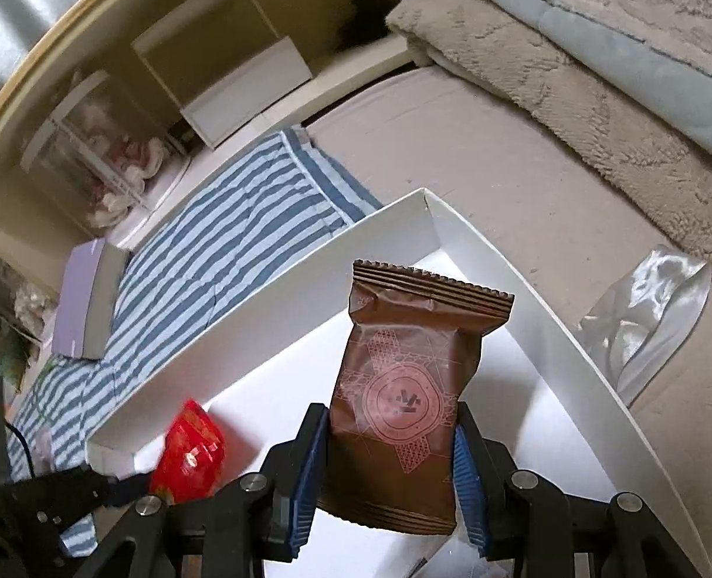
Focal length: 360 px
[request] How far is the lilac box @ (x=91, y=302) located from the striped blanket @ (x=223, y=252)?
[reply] Just about 0.176 metres.
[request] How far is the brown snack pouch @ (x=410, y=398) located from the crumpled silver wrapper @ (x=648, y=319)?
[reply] Just about 0.140 metres.
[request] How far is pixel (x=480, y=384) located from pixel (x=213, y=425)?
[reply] Just about 0.145 metres.
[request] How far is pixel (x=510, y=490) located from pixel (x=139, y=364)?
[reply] Just about 0.304 metres.
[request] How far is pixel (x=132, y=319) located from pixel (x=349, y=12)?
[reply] Just about 0.552 metres.
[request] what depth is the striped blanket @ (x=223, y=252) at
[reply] It's about 0.285 metres away.
